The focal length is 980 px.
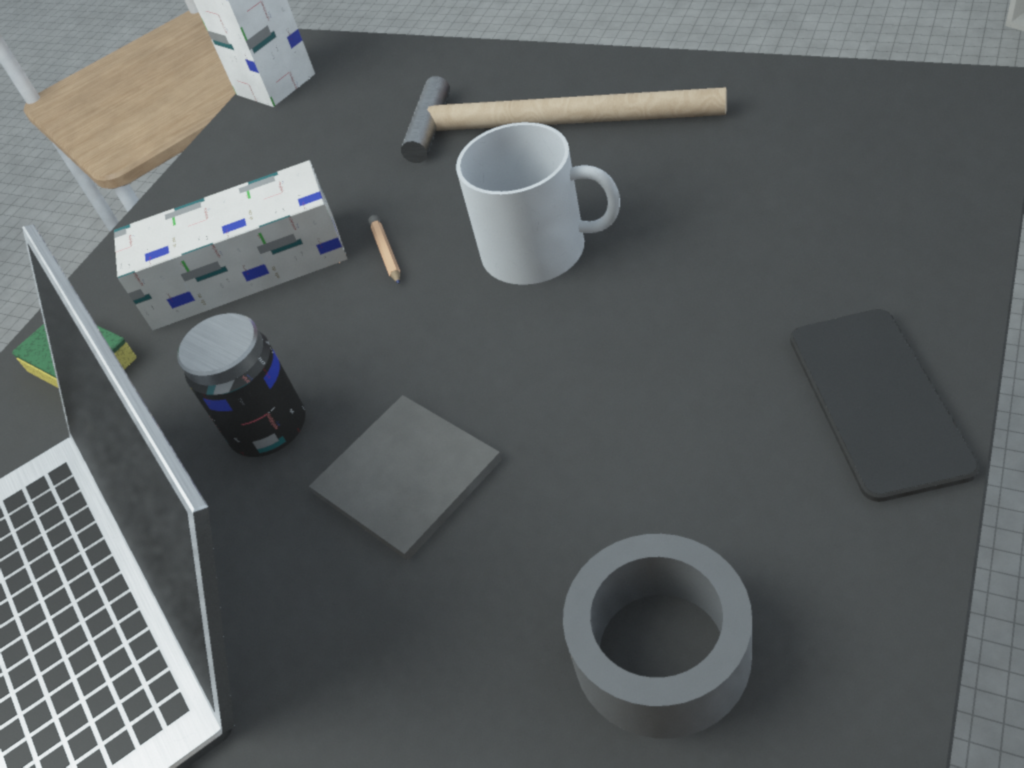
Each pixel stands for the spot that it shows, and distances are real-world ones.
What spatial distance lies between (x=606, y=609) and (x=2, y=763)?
0.394 m

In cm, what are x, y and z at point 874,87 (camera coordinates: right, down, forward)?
(34.0, -27.8, 91.7)

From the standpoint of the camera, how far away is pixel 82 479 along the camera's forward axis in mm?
763

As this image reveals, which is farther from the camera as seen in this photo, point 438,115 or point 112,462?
point 438,115

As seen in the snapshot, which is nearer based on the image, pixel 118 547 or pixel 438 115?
pixel 118 547

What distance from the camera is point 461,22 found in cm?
272.9

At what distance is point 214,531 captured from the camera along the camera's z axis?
2.366 ft

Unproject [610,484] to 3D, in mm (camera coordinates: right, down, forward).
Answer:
(69, 70, 684)

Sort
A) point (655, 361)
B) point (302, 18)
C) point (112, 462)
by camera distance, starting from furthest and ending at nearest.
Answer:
point (302, 18)
point (655, 361)
point (112, 462)

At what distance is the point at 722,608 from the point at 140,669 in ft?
1.243

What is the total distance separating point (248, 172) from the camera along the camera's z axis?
101.6cm

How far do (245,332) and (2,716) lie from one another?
0.298 meters

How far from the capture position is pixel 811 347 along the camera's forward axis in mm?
720

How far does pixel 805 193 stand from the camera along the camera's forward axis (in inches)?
33.08

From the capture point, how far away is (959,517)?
0.620 metres

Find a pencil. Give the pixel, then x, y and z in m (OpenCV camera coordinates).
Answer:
(384, 248), at (-0.115, -0.122, 0.881)

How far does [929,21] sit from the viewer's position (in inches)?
91.65

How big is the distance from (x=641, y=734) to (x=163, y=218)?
1.991 feet
